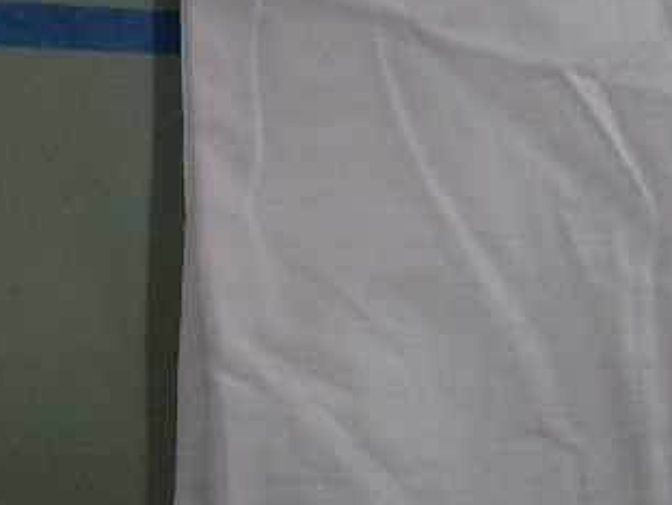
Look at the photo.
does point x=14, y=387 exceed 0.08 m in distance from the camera yes
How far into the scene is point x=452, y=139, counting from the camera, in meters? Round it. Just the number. 0.22
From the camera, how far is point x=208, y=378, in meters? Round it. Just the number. 0.19
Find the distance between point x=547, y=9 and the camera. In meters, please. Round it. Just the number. 0.23
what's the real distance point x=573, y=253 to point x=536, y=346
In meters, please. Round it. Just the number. 0.02
